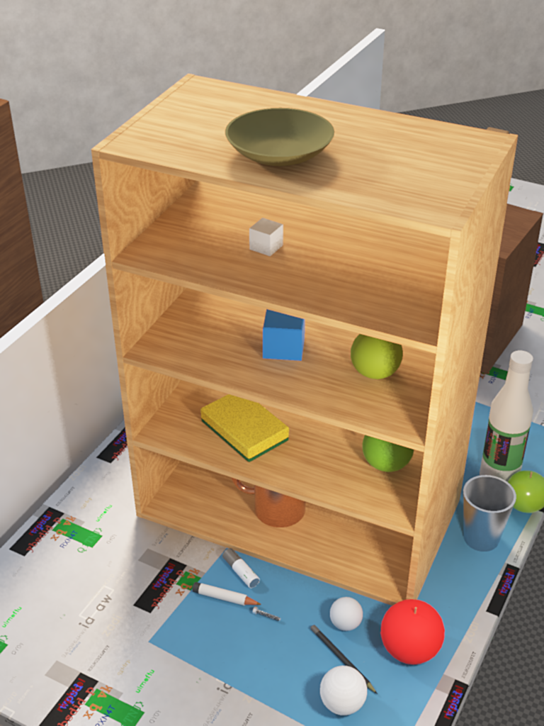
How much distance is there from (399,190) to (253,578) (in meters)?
0.594

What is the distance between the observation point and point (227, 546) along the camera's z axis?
1.457 metres

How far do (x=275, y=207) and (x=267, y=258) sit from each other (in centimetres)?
12.1

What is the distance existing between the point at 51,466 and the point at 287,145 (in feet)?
2.228

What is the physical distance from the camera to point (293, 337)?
1288 millimetres

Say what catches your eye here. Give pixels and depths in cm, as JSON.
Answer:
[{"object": "block", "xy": [282, 336], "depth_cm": 128.8}, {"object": "bolt", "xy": [263, 613], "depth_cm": 136.1}]

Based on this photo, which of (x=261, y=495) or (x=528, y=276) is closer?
(x=261, y=495)

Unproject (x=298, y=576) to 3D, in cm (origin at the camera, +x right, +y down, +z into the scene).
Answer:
(3.7, 29.4, 141.9)

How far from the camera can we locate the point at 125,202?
1.220 metres

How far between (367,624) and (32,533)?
49.8cm

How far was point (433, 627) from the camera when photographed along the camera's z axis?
127.1 centimetres

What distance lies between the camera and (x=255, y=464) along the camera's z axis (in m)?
1.370

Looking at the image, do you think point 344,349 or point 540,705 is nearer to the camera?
point 344,349

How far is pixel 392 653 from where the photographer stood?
4.207ft

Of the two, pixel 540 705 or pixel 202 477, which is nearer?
pixel 202 477

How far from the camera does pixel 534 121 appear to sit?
12.764 feet

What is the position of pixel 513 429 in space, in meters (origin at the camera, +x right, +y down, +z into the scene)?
(0.345, 0.096, 1.470)

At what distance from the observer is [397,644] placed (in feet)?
4.165
